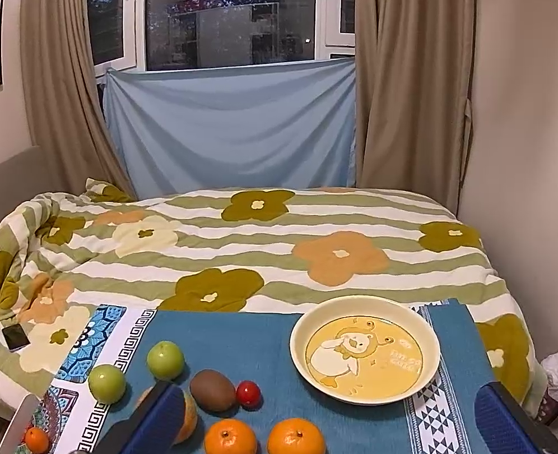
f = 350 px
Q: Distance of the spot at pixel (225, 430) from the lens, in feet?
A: Approx. 1.0 ft.
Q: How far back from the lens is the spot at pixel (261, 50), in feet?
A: Approx. 5.0 ft.
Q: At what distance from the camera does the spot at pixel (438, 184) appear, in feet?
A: Approx. 5.1 ft.
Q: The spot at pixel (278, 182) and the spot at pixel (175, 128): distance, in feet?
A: Approx. 2.0 ft.
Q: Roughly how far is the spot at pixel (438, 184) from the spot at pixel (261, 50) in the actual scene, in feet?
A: Approx. 3.6 ft.
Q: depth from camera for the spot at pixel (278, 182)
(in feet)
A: Approx. 5.8 ft.
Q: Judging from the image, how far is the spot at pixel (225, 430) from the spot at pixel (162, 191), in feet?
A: Approx. 5.5 ft.
